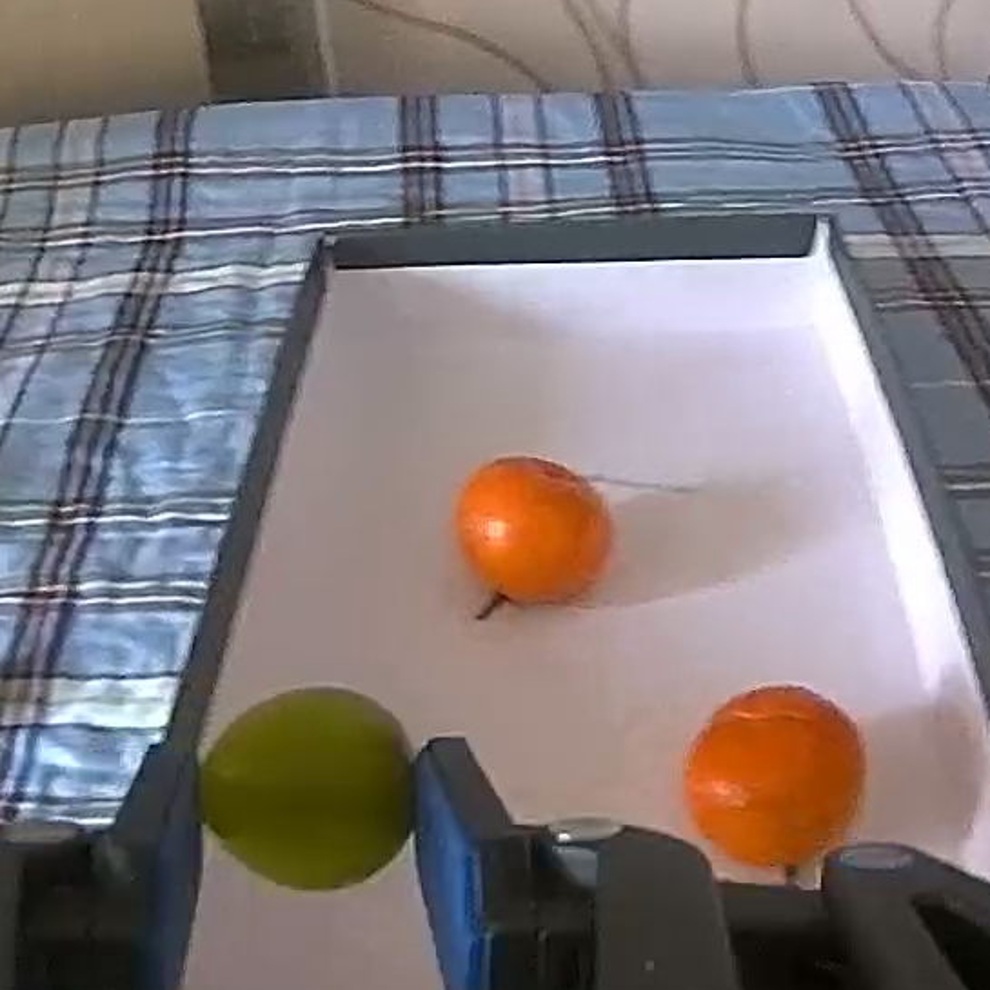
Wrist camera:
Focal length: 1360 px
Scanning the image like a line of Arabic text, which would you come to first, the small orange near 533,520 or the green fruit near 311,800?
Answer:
the small orange
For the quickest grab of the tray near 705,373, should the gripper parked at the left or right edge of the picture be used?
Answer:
right
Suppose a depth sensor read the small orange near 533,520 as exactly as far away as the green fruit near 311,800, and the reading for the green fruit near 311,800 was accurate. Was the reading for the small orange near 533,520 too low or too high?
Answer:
too low
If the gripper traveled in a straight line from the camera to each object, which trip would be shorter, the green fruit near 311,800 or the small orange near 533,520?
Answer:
the green fruit
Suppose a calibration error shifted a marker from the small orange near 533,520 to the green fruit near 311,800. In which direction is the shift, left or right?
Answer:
left
